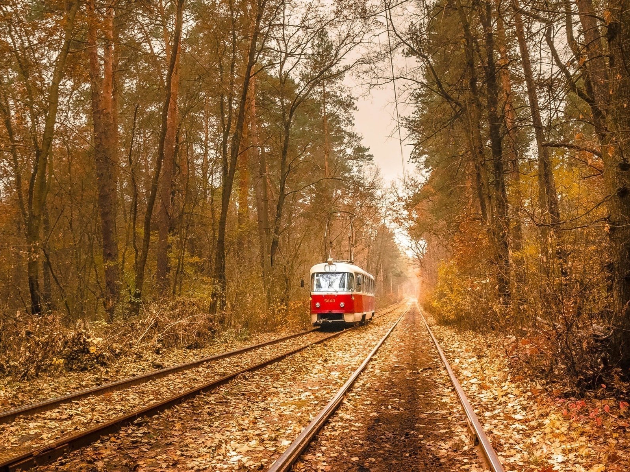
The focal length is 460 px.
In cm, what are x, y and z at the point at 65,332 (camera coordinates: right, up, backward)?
(-503, -195, -951)

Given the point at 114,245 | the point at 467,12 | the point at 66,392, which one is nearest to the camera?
the point at 66,392

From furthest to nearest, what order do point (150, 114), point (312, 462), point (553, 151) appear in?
point (150, 114) > point (553, 151) > point (312, 462)

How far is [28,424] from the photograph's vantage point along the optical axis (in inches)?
234

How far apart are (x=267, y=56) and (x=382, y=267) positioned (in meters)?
41.7

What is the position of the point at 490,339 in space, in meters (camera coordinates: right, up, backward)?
(4.65, -2.74, -12.21)

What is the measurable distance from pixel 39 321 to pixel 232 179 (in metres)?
8.24

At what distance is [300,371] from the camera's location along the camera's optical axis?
962 cm

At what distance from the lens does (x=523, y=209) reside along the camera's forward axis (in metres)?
6.49

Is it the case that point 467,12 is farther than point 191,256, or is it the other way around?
point 191,256

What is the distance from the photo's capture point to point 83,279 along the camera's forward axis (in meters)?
21.8

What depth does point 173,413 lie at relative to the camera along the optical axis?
6.34 metres

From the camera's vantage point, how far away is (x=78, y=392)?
725 centimetres

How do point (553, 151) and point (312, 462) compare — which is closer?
point (312, 462)

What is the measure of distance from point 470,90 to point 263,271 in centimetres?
1033

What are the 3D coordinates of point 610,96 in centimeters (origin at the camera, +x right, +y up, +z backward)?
(359, 170, -557)

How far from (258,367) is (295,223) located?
84.4 feet

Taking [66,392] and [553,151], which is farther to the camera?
[553,151]

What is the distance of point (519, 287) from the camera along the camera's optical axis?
8.61 m

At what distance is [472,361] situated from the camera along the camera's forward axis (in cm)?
1019

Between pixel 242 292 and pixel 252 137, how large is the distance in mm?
7360

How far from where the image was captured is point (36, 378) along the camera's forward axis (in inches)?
338

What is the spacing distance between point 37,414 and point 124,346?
15.1 feet
